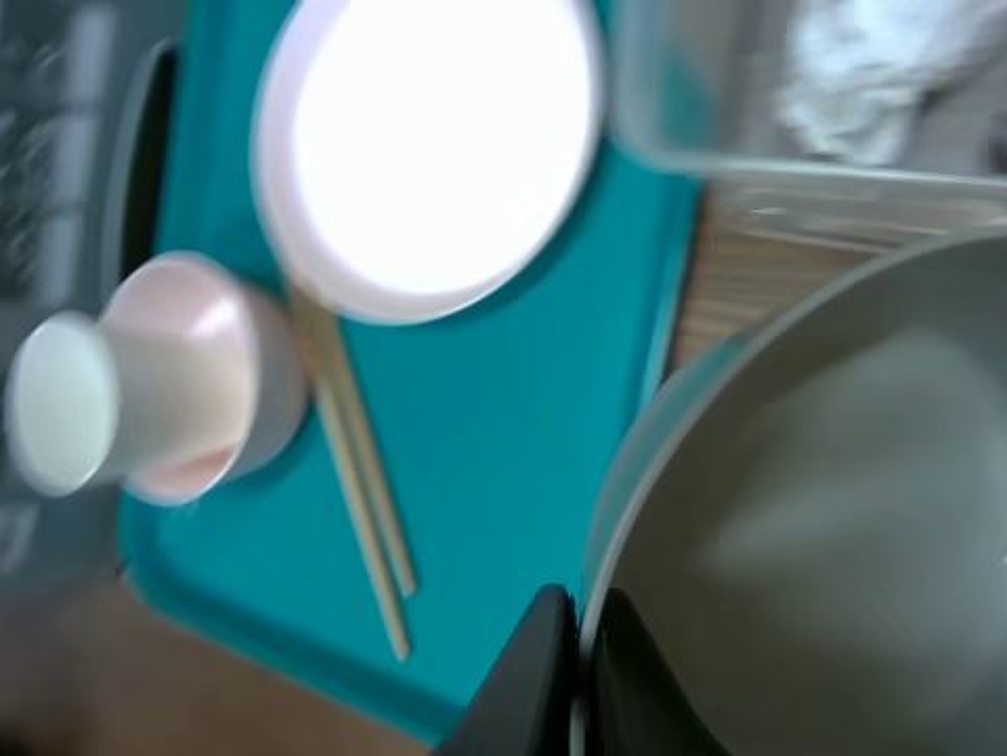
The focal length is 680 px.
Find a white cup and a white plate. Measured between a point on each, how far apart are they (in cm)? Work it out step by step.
White cup: pixel (126, 397), depth ≈ 28.6 cm
White plate: pixel (429, 108), depth ≈ 32.2 cm
Difference across the image ≈ 18.2 cm
Depth difference = 32.2 − 28.6 = 3.6 cm
Total distance = √(difference across the image² + depth difference²) = √(18.2² + 3.6²) = 18.6 cm
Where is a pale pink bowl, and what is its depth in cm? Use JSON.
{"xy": [181, 301], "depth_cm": 35.6}
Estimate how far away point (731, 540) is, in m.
0.13
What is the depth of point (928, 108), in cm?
24.2
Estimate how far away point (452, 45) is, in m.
0.32
